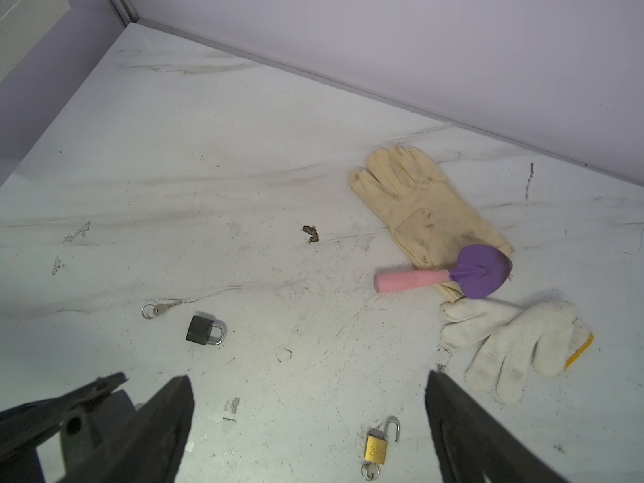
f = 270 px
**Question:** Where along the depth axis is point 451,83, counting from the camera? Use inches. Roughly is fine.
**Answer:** It's about 18 inches away.

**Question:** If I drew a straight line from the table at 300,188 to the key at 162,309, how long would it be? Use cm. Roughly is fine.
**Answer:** Somewhere around 27 centimetres.

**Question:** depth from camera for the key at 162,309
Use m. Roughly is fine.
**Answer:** I'd estimate 0.38 metres.

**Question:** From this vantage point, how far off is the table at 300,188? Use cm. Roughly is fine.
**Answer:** 45 centimetres, roughly.

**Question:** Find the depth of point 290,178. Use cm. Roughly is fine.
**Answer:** Point 290,178 sits about 45 centimetres away.

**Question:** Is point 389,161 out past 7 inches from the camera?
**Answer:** Yes

